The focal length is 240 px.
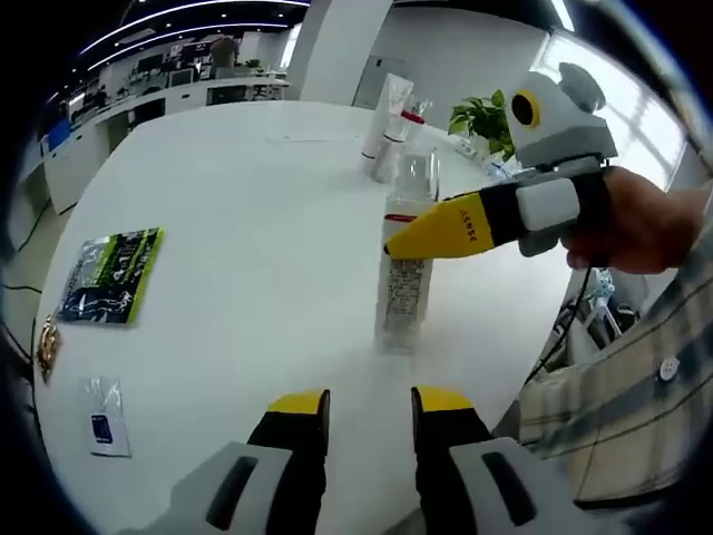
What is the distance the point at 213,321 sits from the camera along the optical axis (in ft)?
0.501

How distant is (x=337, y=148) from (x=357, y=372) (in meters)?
0.443

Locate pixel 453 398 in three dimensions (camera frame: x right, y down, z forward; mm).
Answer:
(39, 53, 93)

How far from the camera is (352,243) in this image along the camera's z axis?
0.834ft

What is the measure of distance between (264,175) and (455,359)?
339mm

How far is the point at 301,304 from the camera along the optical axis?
0.188 metres

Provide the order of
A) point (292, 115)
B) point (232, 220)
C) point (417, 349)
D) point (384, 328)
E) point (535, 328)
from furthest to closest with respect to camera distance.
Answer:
point (292, 115) > point (535, 328) > point (232, 220) > point (417, 349) > point (384, 328)

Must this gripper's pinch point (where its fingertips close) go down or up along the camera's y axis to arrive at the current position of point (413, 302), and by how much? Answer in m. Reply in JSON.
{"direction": "up", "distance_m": 0.040}

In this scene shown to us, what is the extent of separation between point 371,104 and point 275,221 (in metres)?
3.441

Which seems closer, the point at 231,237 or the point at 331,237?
the point at 231,237

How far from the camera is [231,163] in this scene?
0.988ft

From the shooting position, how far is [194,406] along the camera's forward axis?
109 mm

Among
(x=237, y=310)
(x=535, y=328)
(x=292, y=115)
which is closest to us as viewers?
(x=237, y=310)

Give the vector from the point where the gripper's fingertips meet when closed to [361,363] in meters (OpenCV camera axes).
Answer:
(-0.002, 0.011, 0.047)

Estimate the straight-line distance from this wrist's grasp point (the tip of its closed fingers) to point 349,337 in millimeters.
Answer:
60

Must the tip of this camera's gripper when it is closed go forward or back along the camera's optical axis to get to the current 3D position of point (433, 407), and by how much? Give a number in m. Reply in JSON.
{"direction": "back", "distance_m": 0.036}

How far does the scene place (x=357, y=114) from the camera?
0.792 metres

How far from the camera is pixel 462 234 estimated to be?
92mm

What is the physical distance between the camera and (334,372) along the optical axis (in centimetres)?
16.1

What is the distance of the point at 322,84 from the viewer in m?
1.897

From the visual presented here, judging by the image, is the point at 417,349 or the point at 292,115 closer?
the point at 417,349

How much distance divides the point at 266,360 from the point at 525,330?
29.6 centimetres

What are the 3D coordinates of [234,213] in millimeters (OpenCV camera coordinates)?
(-152, -80, 231)

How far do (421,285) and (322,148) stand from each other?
0.421m

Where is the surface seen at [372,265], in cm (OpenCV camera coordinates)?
(0.5, -1.7, 24.1)

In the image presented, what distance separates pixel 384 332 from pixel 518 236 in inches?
3.45

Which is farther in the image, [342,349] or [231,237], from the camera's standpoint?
[231,237]
